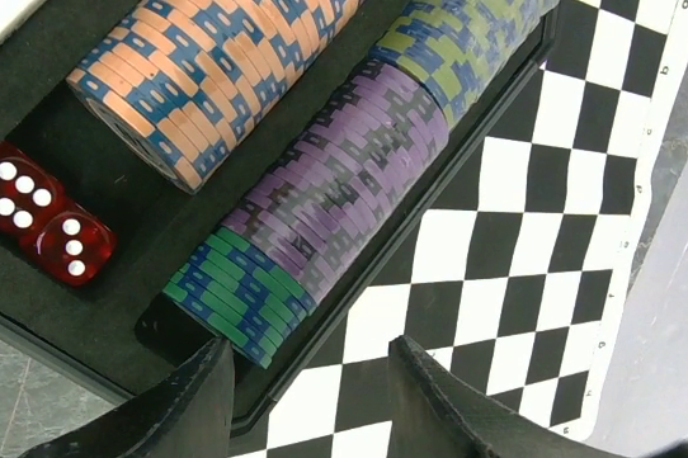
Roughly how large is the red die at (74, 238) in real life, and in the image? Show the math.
Physical size: about 1.7 cm
Edge pixels: (47, 271), (92, 217)
Apparent size = sqrt((92 - 47)^2 + (271 - 217)^2) = 70 px
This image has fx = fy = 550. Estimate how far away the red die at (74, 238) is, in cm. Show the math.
Depth = focal length * physical size / apparent size = 550 * 1.7 / 70 = 13.4 cm
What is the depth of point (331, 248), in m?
0.15
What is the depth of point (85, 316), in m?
0.14
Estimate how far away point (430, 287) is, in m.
0.28
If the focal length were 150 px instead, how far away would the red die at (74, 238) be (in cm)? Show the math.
Depth = focal length * physical size / apparent size = 150 * 1.7 / 70 = 3.6 cm
